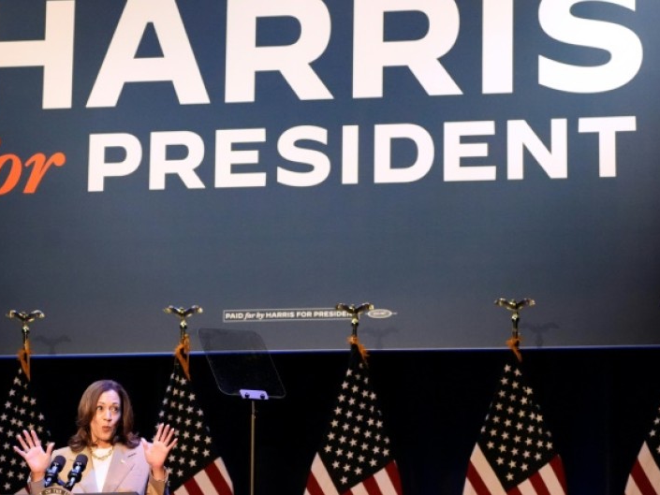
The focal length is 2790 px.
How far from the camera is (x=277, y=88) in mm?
13935

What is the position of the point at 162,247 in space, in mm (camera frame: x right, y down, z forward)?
(-825, 0, 13710)

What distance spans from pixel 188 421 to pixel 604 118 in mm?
2465

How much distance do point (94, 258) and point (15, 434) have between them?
950mm

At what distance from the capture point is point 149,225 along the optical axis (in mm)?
13787

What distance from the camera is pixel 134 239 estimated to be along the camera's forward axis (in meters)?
13.8

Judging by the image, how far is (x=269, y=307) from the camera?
44.0 feet

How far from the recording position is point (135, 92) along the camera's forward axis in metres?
14.1

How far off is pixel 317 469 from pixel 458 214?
1405mm

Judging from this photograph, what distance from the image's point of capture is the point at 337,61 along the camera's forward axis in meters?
13.9

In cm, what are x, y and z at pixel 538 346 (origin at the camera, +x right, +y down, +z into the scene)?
(97, 46, 1294)

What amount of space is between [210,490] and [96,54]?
2.48 metres

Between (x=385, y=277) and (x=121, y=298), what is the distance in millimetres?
1326

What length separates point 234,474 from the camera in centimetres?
1389

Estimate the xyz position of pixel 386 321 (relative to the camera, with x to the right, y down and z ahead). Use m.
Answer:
(0.27, 0.35, 13.20)

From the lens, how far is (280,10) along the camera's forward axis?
46.3 feet

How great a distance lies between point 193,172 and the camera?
13891 mm

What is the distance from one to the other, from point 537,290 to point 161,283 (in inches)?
74.2
